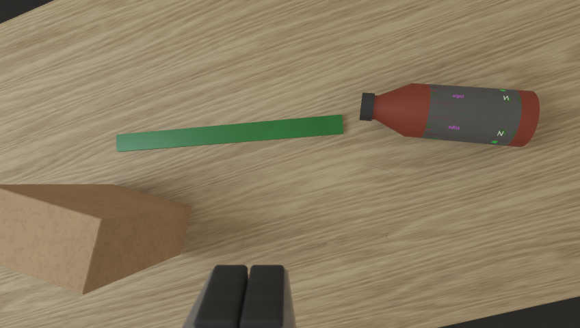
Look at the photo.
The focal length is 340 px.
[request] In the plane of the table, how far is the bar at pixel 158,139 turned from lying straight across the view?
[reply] 3 deg.
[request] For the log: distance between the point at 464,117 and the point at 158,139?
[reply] 0.353 metres.
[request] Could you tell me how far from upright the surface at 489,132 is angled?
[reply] 43 deg.
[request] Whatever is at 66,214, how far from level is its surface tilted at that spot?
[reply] 0 deg.
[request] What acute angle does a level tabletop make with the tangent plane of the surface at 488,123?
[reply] 26 deg.
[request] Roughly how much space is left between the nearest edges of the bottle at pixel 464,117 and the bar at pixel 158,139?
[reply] 0.022 metres.
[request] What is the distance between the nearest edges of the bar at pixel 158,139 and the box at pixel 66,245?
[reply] 0.043 metres.
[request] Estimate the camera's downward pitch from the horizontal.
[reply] 79 deg.
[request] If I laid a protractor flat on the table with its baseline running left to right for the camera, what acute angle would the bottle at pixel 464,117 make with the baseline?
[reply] 7 deg.
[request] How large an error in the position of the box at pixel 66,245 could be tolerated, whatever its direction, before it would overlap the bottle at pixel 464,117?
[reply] 0.228 metres.
